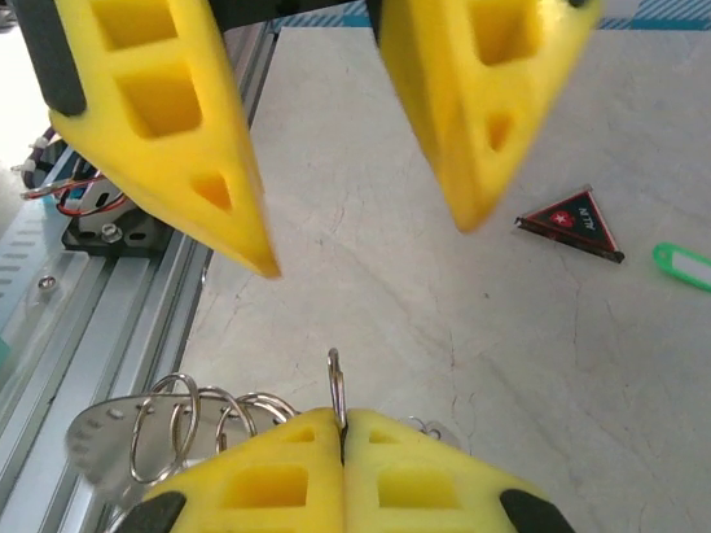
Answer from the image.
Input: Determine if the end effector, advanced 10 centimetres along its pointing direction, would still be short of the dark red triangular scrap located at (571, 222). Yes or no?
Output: yes
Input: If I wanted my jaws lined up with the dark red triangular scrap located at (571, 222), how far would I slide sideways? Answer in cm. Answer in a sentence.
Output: Lining my fingers up with the dark red triangular scrap located at (571, 222) takes a sideways move of 16 centimetres right.
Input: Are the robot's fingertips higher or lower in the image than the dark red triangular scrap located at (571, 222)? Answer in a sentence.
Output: The robot's fingertips are lower in the image.
